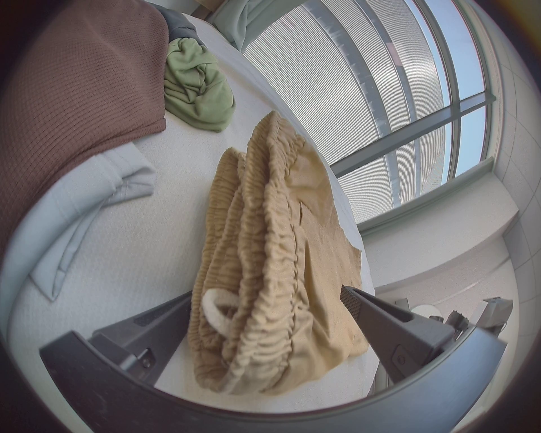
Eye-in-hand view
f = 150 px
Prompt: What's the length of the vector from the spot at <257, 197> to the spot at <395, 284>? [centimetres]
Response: 233.2 cm.

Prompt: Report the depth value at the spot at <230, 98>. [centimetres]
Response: 13.4 cm.

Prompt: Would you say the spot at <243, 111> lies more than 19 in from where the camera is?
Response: No.

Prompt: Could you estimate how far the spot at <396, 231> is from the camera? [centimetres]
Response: 156.8 cm.

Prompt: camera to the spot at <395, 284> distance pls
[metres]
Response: 1.441 m.

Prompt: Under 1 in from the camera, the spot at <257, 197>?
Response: No.

